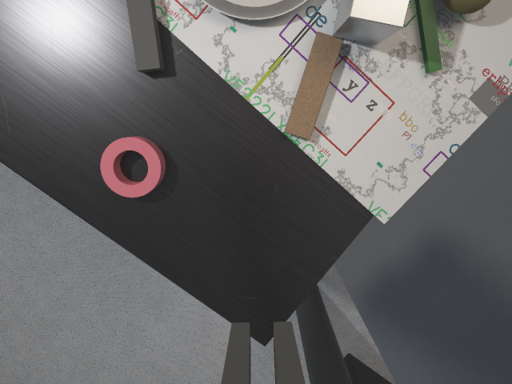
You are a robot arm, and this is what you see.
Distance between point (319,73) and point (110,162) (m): 0.204
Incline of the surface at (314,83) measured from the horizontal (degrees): 0
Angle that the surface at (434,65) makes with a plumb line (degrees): 90
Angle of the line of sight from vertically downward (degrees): 10
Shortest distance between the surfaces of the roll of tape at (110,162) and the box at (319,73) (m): 0.116
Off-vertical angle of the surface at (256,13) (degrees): 50
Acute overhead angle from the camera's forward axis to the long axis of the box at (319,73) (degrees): 16
